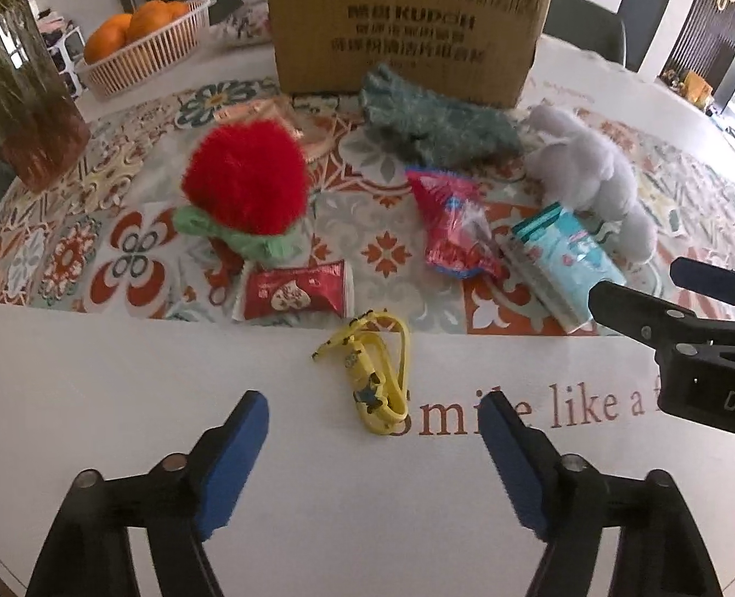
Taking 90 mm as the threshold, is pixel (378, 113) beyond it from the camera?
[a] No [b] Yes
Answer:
[b]
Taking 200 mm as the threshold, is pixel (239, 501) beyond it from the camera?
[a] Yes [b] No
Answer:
[b]
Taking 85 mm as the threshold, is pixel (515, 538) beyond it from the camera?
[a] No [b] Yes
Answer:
[b]
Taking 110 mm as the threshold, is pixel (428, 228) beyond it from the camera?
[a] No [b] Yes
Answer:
[b]
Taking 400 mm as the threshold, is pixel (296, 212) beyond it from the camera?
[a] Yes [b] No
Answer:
[b]
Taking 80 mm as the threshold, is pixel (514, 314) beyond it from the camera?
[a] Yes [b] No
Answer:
[a]
